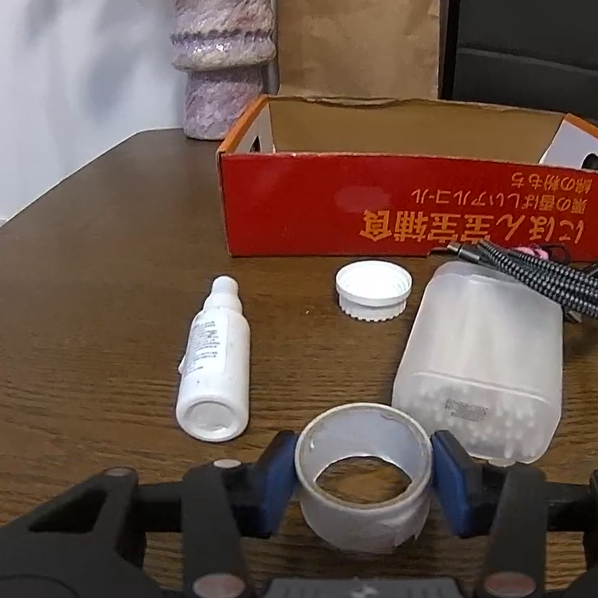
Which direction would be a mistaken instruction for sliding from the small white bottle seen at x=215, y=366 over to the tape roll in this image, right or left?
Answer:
Left.
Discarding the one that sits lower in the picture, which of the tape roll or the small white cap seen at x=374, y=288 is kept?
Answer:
The small white cap.
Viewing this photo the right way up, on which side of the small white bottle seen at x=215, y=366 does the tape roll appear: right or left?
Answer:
Right.
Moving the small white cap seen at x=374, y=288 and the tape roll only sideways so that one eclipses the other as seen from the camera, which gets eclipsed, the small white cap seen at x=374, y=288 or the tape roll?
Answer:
The small white cap.
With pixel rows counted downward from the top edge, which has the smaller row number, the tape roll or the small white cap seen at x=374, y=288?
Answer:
The small white cap.
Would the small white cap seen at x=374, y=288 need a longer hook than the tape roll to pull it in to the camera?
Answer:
Yes.
